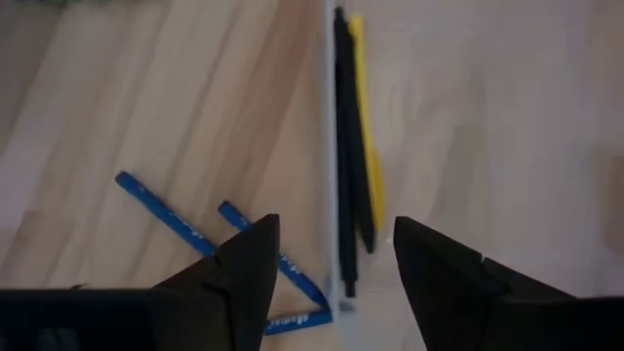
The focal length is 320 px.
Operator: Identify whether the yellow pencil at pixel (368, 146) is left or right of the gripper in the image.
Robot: right
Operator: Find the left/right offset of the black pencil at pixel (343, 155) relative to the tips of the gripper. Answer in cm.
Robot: 0.8 cm right
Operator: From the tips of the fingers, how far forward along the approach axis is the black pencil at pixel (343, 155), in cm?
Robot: about 9.1 cm
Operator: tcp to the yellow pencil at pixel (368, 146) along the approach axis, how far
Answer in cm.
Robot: about 10.2 cm
